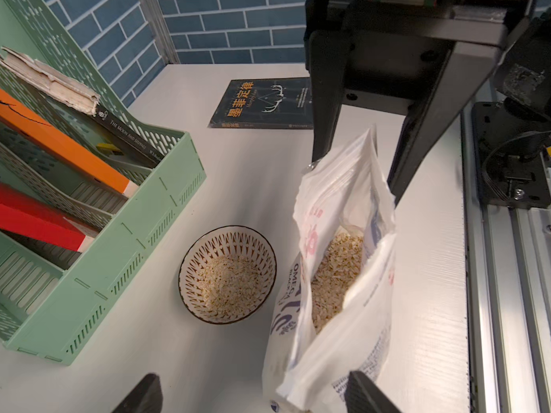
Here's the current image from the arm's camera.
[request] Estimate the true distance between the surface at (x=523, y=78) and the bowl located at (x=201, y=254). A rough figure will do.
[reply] The real-world distance between the surface at (x=523, y=78) and the bowl located at (x=201, y=254) is approximately 404 mm.
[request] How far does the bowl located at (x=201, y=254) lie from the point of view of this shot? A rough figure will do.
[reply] The estimated depth of the bowl located at (x=201, y=254) from the camera is 319 mm.
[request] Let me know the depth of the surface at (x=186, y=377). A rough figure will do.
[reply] The surface at (x=186, y=377) is at a depth of 279 mm.
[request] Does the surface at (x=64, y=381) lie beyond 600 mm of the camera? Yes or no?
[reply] No.
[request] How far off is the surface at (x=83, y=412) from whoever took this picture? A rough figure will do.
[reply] The surface at (x=83, y=412) has a depth from the camera of 267 mm.
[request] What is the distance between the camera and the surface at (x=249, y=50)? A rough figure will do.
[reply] The surface at (x=249, y=50) is at a depth of 719 mm.
